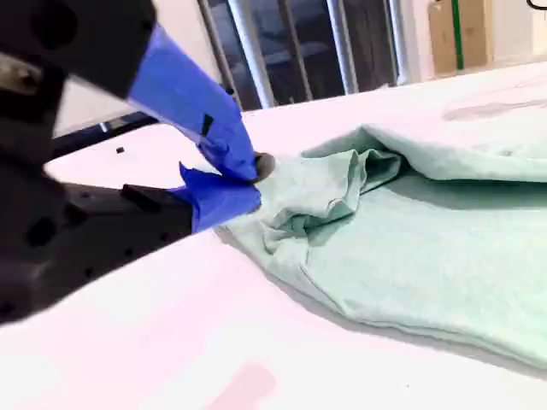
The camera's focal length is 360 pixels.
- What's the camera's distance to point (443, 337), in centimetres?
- around 11.6 centimetres
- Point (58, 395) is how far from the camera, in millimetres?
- around 142 millimetres
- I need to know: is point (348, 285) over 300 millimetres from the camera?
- no
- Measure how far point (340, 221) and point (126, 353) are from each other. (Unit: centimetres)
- around 11.8 centimetres
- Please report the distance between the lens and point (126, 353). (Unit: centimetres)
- around 15.4 centimetres
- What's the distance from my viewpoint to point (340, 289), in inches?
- around 5.8 inches
